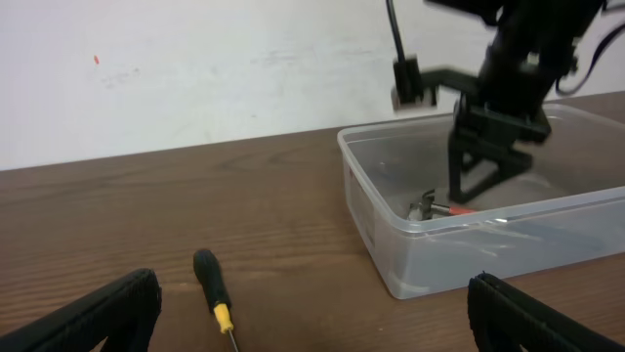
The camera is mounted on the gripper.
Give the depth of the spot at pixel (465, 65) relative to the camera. The camera is 60.3 cm from the spot at pixel (465, 65).
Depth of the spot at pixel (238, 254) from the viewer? It's 34.9 cm away.
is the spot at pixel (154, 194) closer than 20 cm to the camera nope
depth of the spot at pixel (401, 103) Around 29.2 cm.
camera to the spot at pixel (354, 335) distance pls I'd estimate 26.3 cm.
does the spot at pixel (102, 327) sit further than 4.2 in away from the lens nope
